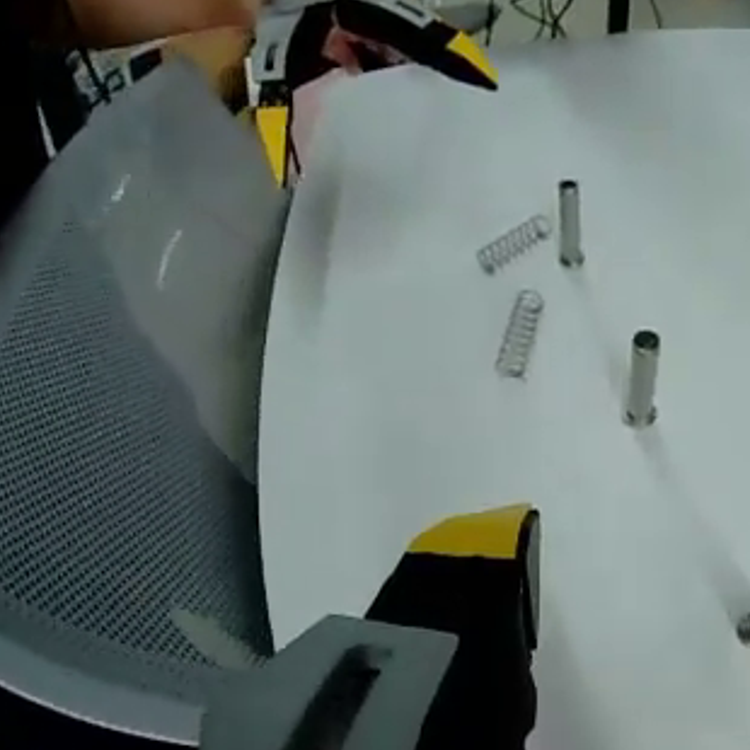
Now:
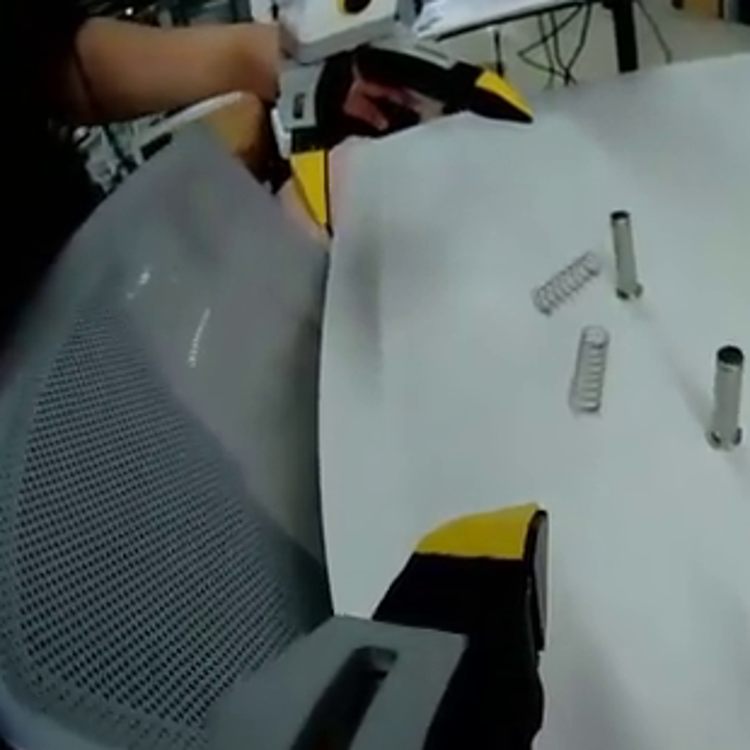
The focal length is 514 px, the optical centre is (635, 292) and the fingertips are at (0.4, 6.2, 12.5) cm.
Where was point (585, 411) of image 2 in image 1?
[510, 375]
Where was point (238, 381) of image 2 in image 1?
[194, 308]
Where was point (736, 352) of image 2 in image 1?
[653, 337]
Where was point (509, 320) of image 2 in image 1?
[452, 275]
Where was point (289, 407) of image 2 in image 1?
[237, 334]
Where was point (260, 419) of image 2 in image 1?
[210, 345]
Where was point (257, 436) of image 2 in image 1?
[206, 362]
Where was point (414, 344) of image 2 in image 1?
[361, 289]
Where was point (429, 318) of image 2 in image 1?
[378, 264]
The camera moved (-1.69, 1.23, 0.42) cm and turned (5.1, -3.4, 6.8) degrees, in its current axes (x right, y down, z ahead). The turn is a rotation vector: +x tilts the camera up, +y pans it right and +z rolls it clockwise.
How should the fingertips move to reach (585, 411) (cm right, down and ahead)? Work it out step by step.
In image 1: (510, 375)
Lens distortion: small
Corrected for the turn = (510, 375) rotated by (-5.1, 3.4, -6.8) degrees = (553, 434)
Shift in x = 553 - 585 = -32 px
Pixels from centre = 553 - 635 = -82 px
Depth = (focal length * move right - pixels from centre * move ahead) / shift = (514 * (-1.69) - (-82) * 0.42) / (-32) = (-868.66 - (-34.44)) / (-32) = -834.22 / (-32) = 26.1 cm
Right of the camera: about -2.6 cm
Down from the camera: about 6.2 cm
From the fingertips = (right, down, depth) - fingertips = (-2.6, 6.2, 26.1) - (0.4, 6.2, 12.5) = (-3.0, 0.0, 13.6) cm
Between the fingers? no
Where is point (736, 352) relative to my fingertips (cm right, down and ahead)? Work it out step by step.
In image 1: (653, 337)
Lens distortion: small
Corrected for the turn = (653, 337) rotated by (-5.1, 3.4, -6.8) degrees = (692, 379)
Shift in x = 692 - 736 = -44 px
Pixels from centre = 692 - 635 = 57 px
Depth = (focal length * move right - pixels from centre * move ahead) / shift = (514 * (-1.69) - 57 * 0.42) / (-44) = (-868.66 - 23.94) / (-44) = -892.6 / (-44) = 20.3 cm
Right of the camera = (x - centre x) * depth / focal length = (736 - 635) * 20.3 / 514 = 4.0 cm
Down from the camera = (y - centre y) * depth / focal length = (352 - 292) * 20.3 / 514 = 2.4 cm
From the fingertips = (right, down, depth) - fingertips = (4.0, 2.4, 20.3) - (0.4, 6.2, 12.5) = (3.6, -3.8, 7.8) cm
Between the fingers? no
